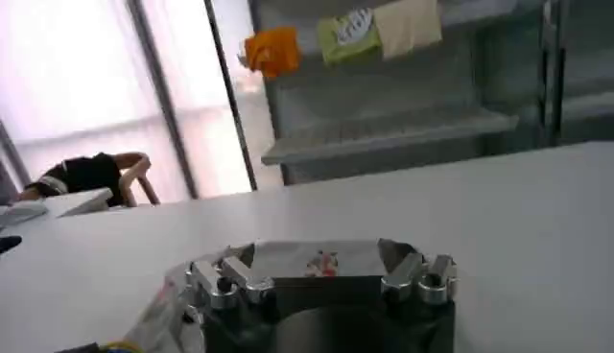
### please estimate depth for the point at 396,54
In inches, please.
Its depth is about 40.2 inches.

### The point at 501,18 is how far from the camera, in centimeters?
104.5 centimeters, roughly.

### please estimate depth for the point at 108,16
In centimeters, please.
Roughly 176.0 centimeters.

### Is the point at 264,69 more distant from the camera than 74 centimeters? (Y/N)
Y

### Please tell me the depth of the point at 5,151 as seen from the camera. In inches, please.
82.8 inches or so.

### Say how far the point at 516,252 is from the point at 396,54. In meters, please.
Best guess: 0.850 meters.

